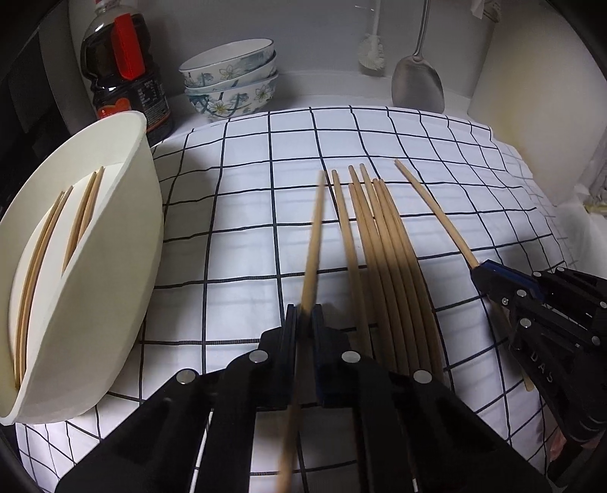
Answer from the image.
Q1. Compute the depth of point <132, 106> in camera coordinates.
a. 10.3 centimetres
b. 17.7 centimetres
A1. b

Q2. Give me the depth of point <208, 271>.
a. 14.2 centimetres
b. 31.0 centimetres
A2. a

Q3. What's the camera's distance to point <384, 171>?
a. 77.9 centimetres
b. 31.3 centimetres
c. 19.8 centimetres
d. 49.4 centimetres
A3. c

Q4. Distance of point <457, 303> from the lens?
a. 53.7 centimetres
b. 13.2 centimetres
c. 26.6 centimetres
d. 108.3 centimetres
A4. b

Q5. Point <246, 80> and point <340, 233>: which one is nearer to the camera?
a. point <246, 80>
b. point <340, 233>
A5. b

Q6. Does point <442, 171> sit beyond the 10 centimetres mark from the camera?
a. Yes
b. No
A6. a

Q7. Report the point-to-point distance between point <340, 233> and point <384, 171>.
a. 14.8 centimetres
b. 8.9 centimetres
c. 41.3 centimetres
d. 24.7 centimetres
A7. b

